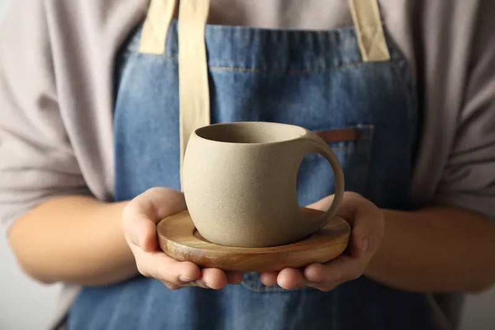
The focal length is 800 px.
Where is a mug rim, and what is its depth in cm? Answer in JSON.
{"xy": [250, 124], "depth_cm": 64.8}
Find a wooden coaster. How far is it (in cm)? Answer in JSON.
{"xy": [252, 257], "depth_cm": 56.5}
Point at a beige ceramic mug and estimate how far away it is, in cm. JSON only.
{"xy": [252, 182], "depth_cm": 58.4}
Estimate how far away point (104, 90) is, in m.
0.80
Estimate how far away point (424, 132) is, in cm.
83.1
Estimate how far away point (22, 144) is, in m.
0.83
